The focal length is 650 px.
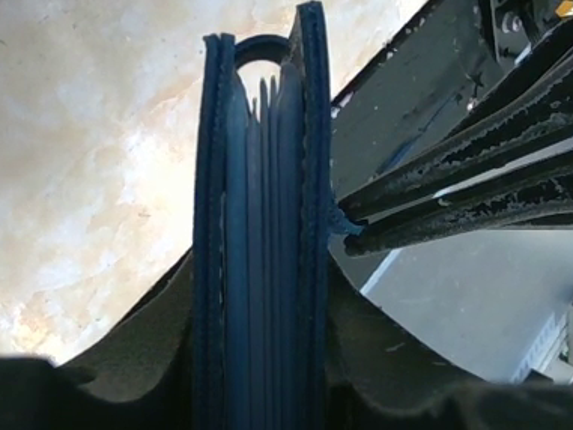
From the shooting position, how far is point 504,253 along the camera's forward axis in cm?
54.6

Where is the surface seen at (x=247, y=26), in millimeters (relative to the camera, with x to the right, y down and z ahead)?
(-16, -74, 251)

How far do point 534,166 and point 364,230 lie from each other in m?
0.034

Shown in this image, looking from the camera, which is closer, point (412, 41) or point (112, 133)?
point (112, 133)

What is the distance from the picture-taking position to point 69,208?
0.727 ft

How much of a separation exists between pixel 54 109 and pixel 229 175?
5.66 inches

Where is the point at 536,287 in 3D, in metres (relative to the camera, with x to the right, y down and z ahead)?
(0.243, 0.070, 0.649)

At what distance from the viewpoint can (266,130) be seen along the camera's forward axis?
8.1 centimetres

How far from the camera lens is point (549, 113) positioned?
10.8cm

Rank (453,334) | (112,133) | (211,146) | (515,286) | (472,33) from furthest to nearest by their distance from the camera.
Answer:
1. (515,286)
2. (453,334)
3. (472,33)
4. (112,133)
5. (211,146)

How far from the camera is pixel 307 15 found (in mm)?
82

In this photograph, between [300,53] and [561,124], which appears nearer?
[300,53]

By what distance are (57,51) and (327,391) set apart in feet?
0.527

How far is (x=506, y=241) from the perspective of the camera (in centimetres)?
54.0

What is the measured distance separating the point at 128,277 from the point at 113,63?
0.086 m

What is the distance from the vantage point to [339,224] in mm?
127

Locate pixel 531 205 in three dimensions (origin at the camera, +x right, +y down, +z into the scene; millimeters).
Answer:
(42, -2, 112)

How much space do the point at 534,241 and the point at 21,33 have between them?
511 mm

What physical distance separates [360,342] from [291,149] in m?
0.027

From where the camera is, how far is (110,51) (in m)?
0.210

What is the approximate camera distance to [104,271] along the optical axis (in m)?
0.244

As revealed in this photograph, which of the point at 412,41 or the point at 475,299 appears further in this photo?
the point at 475,299

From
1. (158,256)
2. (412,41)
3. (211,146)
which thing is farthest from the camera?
(412,41)
